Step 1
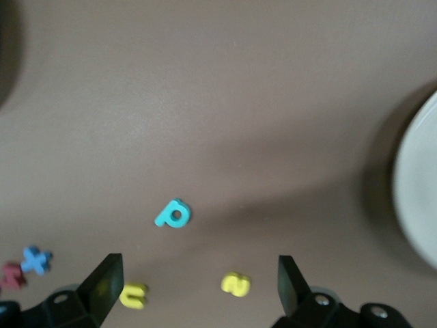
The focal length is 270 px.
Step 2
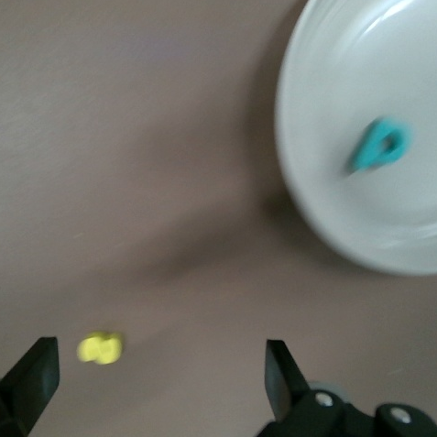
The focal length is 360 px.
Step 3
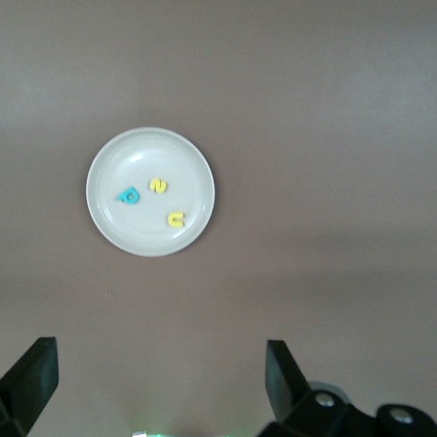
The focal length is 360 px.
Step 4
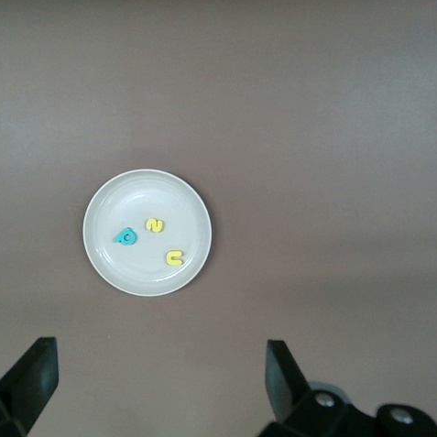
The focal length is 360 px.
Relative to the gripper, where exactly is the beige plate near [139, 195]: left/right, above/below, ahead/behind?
6.2 centimeters left, 5.0 centimeters up and 40.4 centimeters forward.
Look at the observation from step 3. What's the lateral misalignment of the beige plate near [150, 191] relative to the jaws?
4.5 centimeters left.
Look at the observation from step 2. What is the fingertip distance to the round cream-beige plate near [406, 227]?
~17.4 centimeters.
